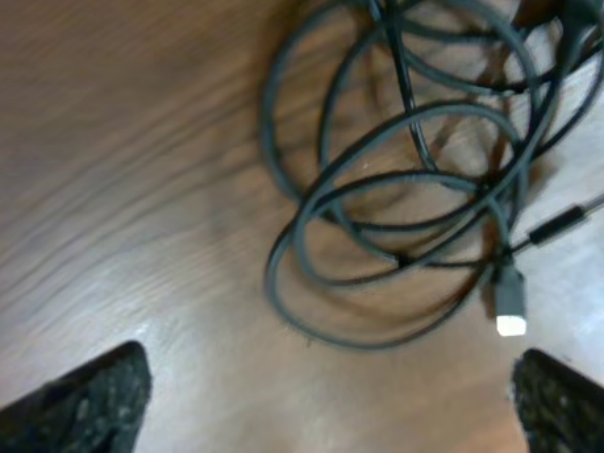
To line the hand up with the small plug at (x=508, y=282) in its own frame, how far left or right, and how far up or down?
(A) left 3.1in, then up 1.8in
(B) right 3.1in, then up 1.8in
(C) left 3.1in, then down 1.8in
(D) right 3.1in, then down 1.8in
D

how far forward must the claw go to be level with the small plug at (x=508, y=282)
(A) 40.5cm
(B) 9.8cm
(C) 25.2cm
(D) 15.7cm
B

